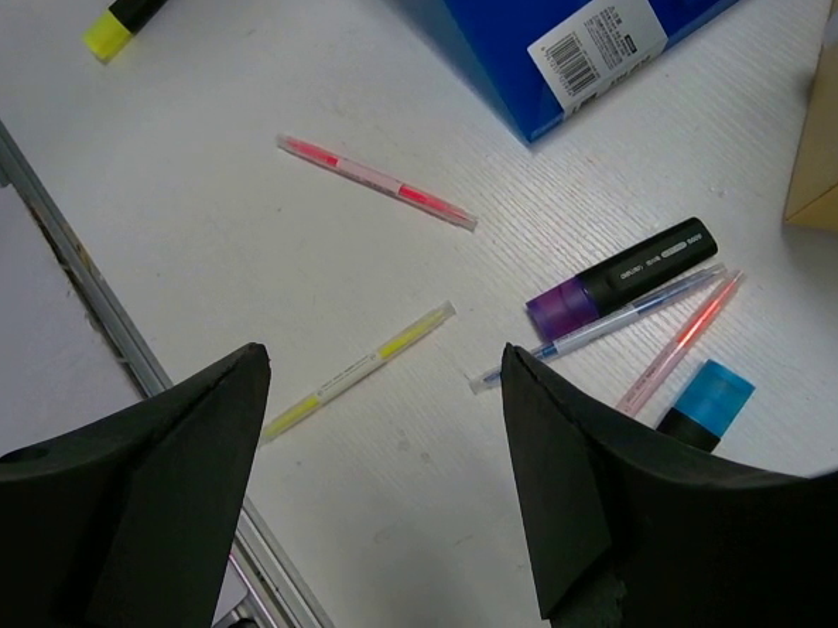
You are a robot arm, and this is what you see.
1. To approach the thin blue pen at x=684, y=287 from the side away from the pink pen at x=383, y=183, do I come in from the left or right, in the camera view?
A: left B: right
B
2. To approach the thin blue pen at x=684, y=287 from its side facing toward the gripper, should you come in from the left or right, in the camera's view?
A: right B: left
B
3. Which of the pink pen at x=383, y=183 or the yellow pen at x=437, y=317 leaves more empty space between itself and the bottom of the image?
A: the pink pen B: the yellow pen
A
